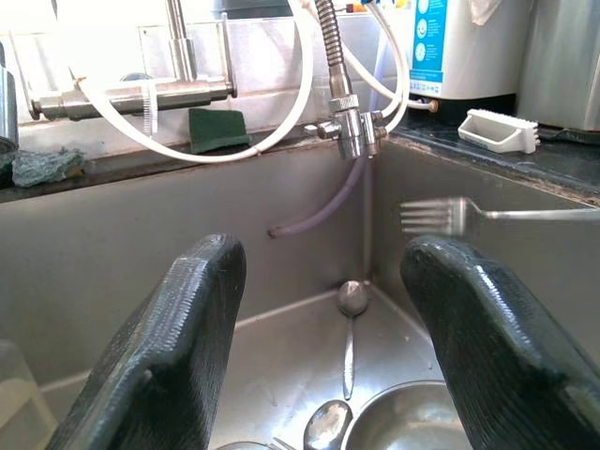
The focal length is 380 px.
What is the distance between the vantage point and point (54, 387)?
0.40 m

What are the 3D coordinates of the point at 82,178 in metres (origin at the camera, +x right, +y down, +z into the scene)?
(-0.206, -0.037, 0.356)

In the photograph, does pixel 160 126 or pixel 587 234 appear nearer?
pixel 587 234

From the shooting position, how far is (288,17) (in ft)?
1.44

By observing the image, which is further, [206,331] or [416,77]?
[416,77]

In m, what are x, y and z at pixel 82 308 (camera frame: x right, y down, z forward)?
(-0.225, 0.095, 0.386)

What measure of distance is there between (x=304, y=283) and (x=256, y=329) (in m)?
0.08

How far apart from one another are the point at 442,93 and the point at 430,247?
0.37 meters

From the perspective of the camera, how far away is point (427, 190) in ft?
1.24

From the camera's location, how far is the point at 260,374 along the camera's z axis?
41.8 centimetres

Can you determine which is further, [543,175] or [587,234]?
[543,175]

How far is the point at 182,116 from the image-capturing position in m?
0.42

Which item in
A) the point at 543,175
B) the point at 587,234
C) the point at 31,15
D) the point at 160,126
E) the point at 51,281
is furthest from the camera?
the point at 160,126

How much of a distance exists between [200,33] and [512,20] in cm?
31.0

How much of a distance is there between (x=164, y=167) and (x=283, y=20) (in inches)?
8.66

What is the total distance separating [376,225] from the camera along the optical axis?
1.581 ft

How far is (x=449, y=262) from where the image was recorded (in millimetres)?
82

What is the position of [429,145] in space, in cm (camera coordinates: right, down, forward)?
(12.7, -7.0, 36.6)

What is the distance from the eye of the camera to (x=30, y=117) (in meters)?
0.36

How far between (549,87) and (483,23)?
0.289 feet

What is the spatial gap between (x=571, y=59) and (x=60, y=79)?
0.45 m

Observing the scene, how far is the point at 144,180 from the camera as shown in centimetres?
36.8

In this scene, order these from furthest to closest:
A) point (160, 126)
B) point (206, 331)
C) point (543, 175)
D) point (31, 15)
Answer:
point (160, 126)
point (31, 15)
point (543, 175)
point (206, 331)
